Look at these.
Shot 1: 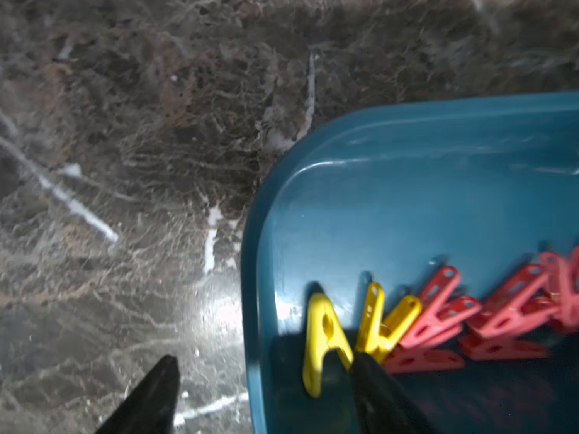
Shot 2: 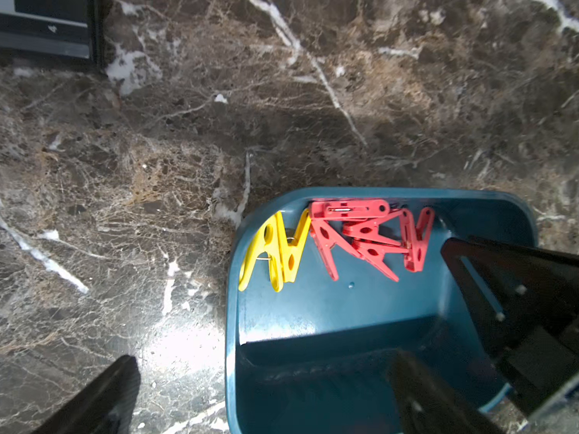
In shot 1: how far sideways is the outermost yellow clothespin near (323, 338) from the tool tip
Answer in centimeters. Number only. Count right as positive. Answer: +3.6
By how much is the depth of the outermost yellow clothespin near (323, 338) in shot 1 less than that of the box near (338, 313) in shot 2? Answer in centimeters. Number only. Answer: 7.8
